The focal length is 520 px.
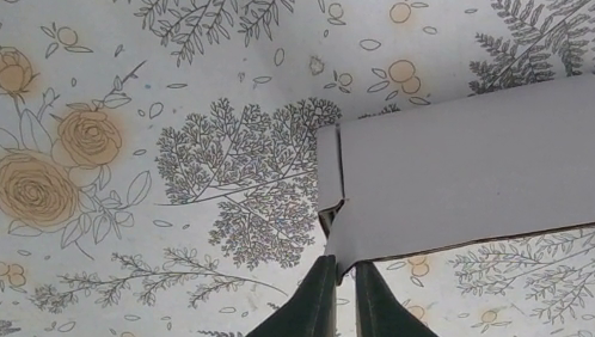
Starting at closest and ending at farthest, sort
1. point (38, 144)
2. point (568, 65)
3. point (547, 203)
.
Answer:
point (547, 203) < point (568, 65) < point (38, 144)

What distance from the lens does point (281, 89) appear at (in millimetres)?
229

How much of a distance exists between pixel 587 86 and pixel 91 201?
22.8cm

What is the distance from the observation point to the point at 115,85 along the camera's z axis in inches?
9.16

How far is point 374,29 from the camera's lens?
0.709 feet

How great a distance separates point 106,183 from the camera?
0.825ft

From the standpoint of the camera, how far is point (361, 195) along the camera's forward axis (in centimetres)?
16.2

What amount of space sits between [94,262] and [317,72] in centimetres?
14.9

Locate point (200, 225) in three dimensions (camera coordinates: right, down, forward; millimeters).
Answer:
(-47, 28, 258)

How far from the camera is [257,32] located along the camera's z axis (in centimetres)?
22.0

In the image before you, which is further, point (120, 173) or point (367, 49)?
point (120, 173)

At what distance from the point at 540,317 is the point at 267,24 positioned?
0.211 m

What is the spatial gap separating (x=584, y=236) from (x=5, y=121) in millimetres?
281

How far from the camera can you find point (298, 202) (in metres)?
0.250

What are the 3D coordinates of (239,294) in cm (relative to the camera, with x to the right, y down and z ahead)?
(-3.0, 6.7, 27.3)

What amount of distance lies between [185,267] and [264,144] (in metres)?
0.080

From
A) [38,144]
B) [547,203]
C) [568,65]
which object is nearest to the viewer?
[547,203]

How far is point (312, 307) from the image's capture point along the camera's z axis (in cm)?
10.2

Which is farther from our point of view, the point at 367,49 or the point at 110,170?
the point at 110,170

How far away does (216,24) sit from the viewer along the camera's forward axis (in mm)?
220

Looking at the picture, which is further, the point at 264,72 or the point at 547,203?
the point at 264,72

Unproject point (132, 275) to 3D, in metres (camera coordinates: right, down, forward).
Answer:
(-0.084, 0.055, 0.271)

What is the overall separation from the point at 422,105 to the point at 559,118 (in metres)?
0.064
